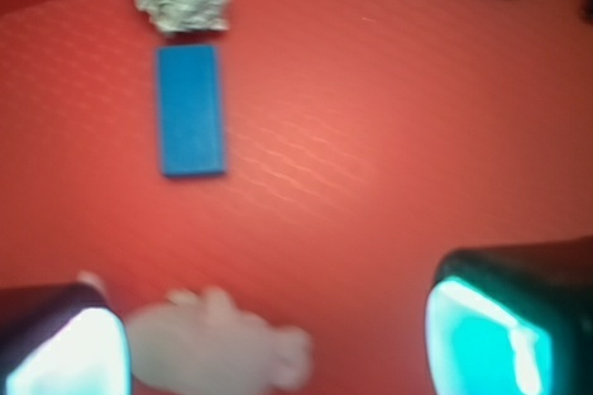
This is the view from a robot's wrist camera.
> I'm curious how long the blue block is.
It's 0.061 m long.
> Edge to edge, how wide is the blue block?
The blue block: about 0.028 m.
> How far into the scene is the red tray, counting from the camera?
Its depth is about 0.210 m.
